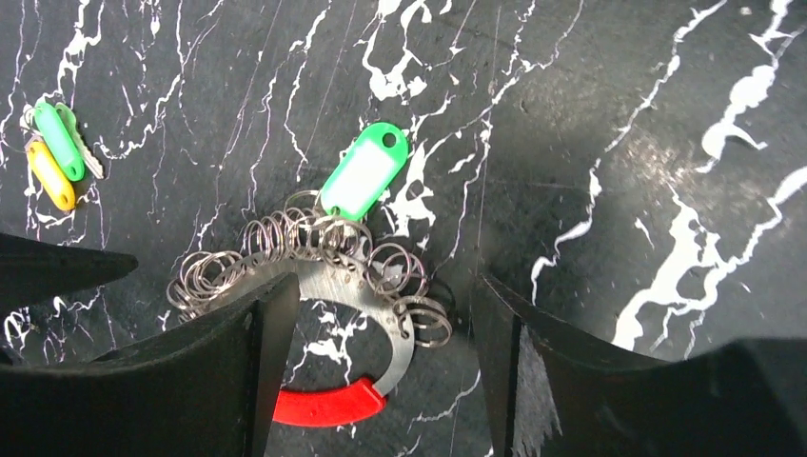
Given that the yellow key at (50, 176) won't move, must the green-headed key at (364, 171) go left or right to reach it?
left
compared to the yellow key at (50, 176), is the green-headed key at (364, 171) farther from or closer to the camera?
closer
